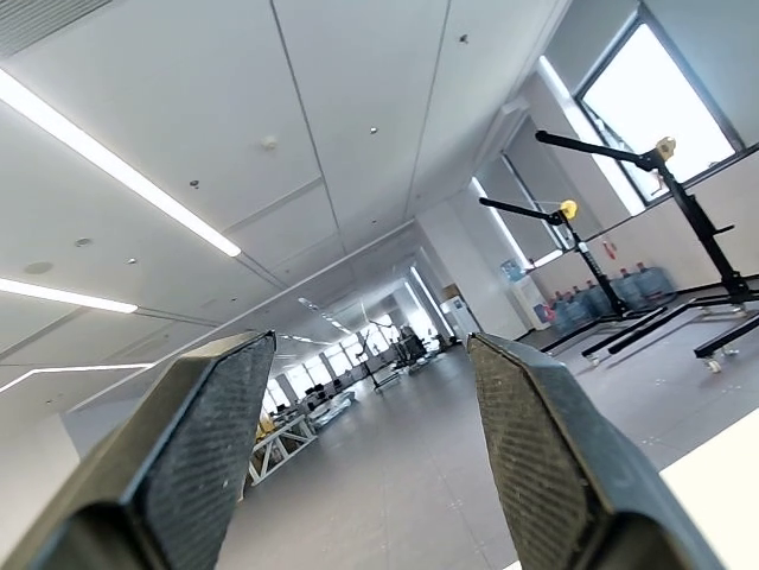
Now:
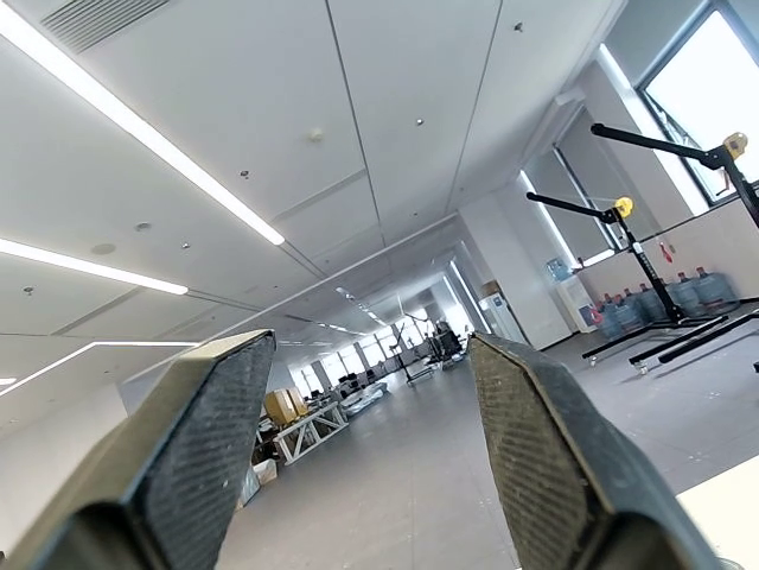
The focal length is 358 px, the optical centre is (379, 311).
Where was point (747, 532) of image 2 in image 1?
[710, 518]
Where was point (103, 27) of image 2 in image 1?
[33, 33]
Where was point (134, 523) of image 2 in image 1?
on the gripper
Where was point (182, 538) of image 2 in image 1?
on the gripper
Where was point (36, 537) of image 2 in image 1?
on the gripper
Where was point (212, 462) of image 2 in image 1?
on the gripper
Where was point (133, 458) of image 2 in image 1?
on the gripper
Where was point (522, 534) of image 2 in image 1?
on the gripper
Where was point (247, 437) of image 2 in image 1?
on the gripper
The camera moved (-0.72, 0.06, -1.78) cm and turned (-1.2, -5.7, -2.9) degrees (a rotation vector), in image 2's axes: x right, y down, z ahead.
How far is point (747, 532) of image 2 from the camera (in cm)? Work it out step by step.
Match in image 1: (710, 518)
Lens distortion: too large to triangulate
Depth by eye ~ 34.7 cm
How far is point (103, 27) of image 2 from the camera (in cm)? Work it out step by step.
Match in image 1: (33, 33)
Lens distortion: too large to triangulate
Depth by eye ~ 138.0 cm
